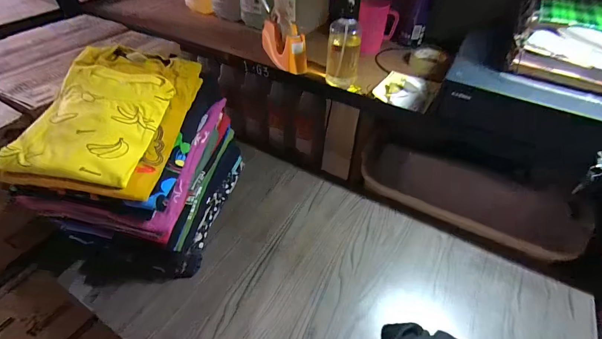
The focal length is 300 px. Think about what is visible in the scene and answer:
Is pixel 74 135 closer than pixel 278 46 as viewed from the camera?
Yes

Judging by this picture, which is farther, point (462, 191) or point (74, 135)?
point (462, 191)

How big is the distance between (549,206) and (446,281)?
424 mm

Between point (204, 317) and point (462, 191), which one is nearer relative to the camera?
point (204, 317)

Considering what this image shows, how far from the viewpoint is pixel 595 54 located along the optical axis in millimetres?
473

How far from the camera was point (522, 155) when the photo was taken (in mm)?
888

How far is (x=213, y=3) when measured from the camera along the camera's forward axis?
0.98m

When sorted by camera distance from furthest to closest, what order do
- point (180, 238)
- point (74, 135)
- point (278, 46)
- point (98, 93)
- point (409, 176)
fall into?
point (409, 176)
point (278, 46)
point (180, 238)
point (98, 93)
point (74, 135)

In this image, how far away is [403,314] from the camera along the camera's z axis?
0.61 m

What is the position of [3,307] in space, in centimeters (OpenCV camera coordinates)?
(-69.8, 32.4, 69.8)

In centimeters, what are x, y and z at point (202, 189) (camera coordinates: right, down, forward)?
(-20.9, 4.2, 62.9)

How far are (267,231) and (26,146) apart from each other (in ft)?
1.57

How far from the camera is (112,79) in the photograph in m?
0.52

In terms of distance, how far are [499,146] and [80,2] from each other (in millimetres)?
1486

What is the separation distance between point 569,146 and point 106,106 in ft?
3.46

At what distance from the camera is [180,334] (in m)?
0.57

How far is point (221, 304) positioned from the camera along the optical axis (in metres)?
0.62

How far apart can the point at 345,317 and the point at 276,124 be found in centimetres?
77.5

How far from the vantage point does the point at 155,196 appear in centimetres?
45.5

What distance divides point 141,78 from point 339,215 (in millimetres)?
534

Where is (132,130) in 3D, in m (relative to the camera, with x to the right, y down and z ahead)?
(-0.267, -0.062, 0.472)

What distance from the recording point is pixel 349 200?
805mm

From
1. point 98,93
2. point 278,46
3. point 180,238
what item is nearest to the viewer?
point 98,93
